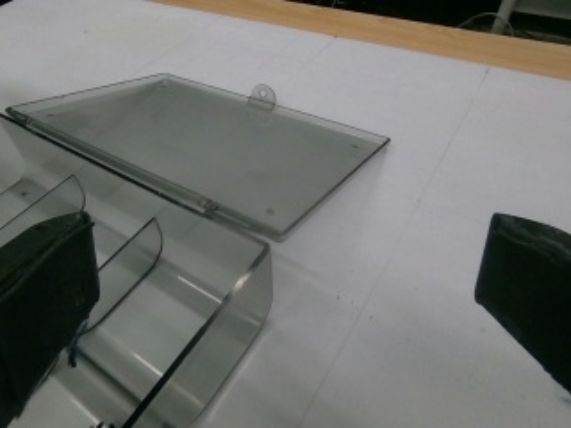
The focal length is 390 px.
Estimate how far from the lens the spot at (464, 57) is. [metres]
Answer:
~0.330 m
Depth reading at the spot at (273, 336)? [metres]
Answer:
~0.157 m
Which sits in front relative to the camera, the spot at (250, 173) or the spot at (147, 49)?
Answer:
the spot at (250, 173)
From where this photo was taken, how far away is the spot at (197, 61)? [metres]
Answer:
~0.312 m
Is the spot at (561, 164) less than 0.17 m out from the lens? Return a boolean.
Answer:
false
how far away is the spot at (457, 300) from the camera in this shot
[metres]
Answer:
~0.167 m
